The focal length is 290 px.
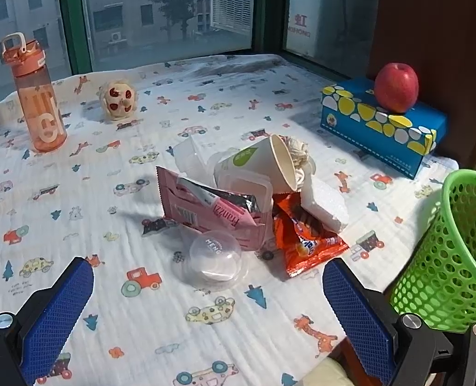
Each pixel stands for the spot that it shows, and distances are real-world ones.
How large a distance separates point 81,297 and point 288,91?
678 millimetres

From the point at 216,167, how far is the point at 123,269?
16.4cm

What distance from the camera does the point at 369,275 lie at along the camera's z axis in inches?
11.50

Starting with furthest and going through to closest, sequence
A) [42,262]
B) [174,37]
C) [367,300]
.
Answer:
[174,37] → [42,262] → [367,300]

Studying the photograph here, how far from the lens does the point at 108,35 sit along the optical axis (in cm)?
61.3

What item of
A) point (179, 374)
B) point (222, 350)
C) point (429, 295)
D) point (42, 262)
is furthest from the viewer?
point (429, 295)

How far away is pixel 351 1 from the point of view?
0.966m

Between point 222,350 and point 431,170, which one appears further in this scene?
point 431,170

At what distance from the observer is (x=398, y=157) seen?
16.91 inches

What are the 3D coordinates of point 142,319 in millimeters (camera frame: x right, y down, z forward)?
(-90, 126, 249)

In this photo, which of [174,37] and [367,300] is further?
[174,37]

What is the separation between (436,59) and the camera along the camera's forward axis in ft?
1.346

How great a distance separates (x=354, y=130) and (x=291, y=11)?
848 millimetres

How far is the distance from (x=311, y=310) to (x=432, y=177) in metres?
0.352

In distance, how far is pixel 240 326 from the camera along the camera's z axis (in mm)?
251

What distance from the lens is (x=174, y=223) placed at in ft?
1.138

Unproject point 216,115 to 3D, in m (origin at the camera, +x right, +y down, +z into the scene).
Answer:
(-0.043, -0.157, 0.565)

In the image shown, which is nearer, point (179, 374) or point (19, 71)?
point (179, 374)

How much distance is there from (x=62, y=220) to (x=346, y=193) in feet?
1.326

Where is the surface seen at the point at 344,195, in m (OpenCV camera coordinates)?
(0.155, 0.005, 0.397)

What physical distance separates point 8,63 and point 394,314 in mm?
550

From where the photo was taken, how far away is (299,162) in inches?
15.43

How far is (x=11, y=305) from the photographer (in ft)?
0.756
